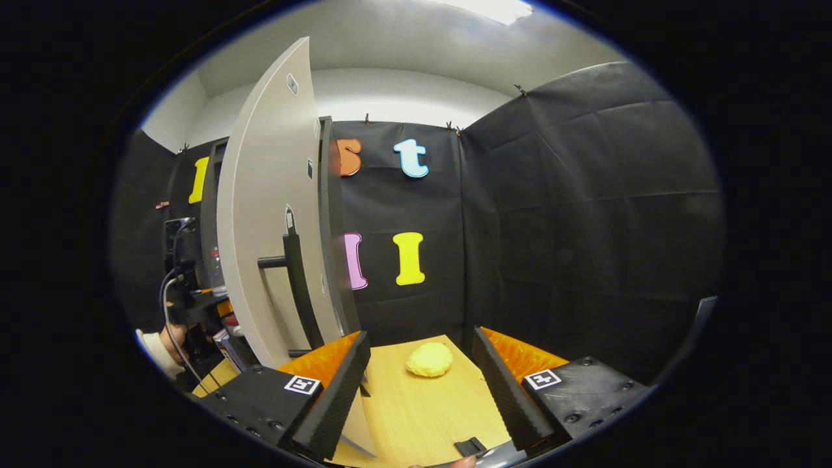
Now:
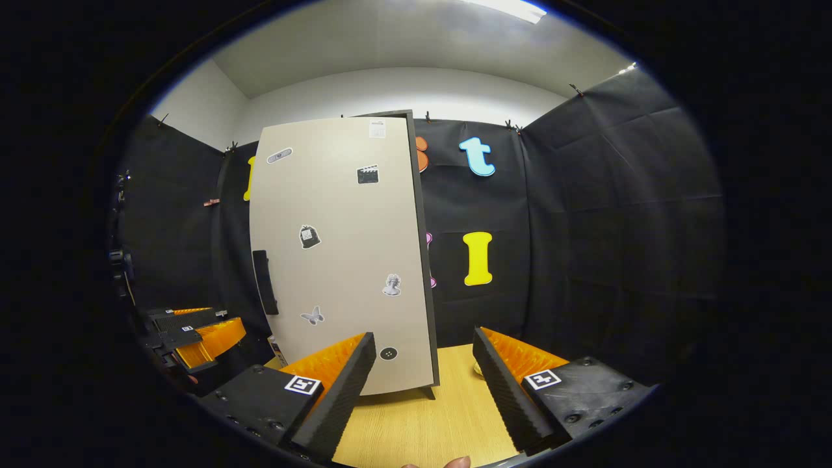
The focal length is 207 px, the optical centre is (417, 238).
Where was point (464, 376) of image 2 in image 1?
[399, 374]
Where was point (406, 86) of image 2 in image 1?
[354, 87]
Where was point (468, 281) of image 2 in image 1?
[400, 280]
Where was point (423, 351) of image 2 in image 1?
hidden
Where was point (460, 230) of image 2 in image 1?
[390, 231]
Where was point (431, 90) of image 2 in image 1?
[377, 91]
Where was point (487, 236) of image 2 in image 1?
[418, 237]
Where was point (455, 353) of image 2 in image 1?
[392, 351]
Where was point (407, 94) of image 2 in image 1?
[354, 95]
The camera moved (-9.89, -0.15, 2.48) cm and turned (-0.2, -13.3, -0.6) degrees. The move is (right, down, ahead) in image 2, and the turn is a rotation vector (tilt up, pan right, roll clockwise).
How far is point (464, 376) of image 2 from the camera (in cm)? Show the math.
Same point in image 1: (399, 374)
Lens distortion: too large to triangulate
Depth ≈ 55.4 cm
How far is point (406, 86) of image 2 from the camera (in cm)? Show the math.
Same point in image 1: (354, 87)
Lens distortion: too large to triangulate
Depth ≈ 104.4 cm
